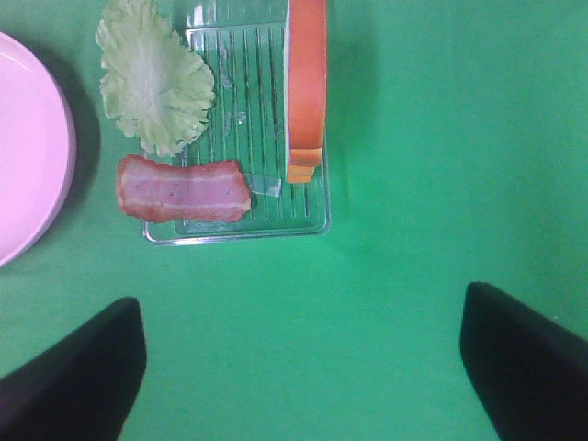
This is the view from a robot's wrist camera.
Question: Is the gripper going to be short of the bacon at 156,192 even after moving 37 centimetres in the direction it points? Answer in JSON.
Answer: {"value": false}

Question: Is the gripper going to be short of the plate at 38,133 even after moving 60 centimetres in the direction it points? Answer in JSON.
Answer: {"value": false}

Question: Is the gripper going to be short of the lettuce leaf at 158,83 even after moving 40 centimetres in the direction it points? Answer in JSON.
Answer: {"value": false}

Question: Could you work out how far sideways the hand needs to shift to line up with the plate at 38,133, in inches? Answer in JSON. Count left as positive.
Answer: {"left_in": 7.6}

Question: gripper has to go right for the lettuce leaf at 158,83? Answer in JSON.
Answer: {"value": false}

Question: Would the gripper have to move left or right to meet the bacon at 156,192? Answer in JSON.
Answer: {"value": "left"}

